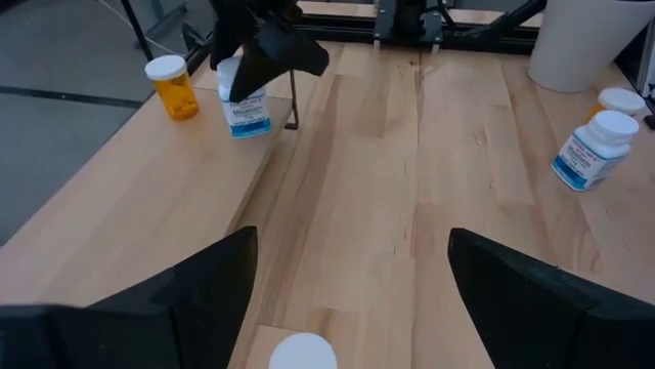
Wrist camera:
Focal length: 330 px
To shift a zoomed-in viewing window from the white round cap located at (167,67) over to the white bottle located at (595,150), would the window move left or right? right
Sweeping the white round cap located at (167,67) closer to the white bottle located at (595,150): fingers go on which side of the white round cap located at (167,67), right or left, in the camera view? left
